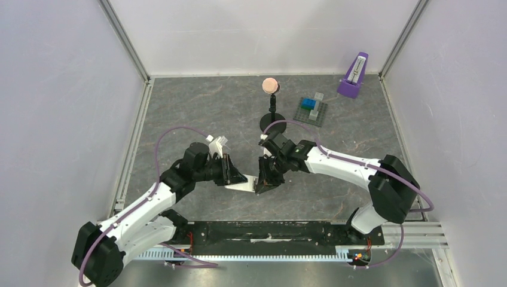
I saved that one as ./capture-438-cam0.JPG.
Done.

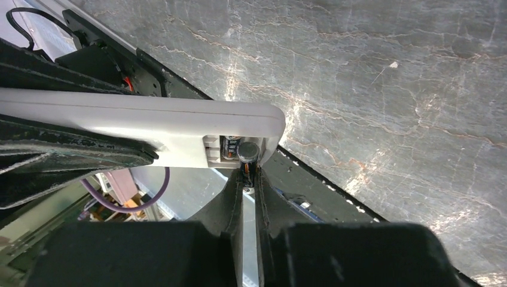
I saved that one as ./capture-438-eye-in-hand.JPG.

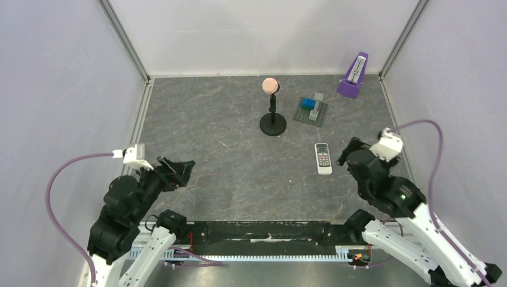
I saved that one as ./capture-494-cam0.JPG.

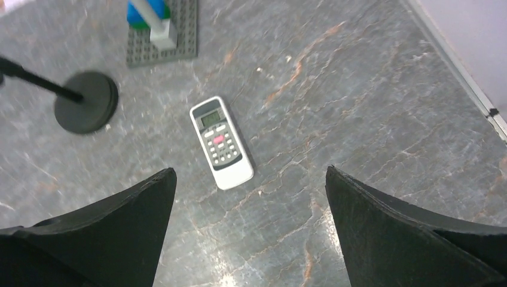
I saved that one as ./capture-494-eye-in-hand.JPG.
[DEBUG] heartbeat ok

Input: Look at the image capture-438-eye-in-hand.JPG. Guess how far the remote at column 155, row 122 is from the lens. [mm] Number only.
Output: 97
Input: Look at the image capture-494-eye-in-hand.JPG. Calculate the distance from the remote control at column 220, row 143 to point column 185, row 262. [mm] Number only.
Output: 174
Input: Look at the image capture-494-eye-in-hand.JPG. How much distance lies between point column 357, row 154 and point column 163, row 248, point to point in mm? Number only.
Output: 302
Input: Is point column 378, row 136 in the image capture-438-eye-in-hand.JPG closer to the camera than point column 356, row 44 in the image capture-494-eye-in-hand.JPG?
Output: yes
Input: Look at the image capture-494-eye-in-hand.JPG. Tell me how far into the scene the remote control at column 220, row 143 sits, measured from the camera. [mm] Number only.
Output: 368
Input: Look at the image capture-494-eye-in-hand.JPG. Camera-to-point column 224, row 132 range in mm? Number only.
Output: 371
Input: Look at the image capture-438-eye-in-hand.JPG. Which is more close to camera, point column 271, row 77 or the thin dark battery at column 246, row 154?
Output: thin dark battery at column 246, row 154
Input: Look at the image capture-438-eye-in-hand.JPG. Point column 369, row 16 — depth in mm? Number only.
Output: 145
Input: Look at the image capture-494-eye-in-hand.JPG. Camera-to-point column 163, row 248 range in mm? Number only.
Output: 368
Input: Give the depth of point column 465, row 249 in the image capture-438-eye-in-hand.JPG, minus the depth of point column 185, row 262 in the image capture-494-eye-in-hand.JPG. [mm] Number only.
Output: -159
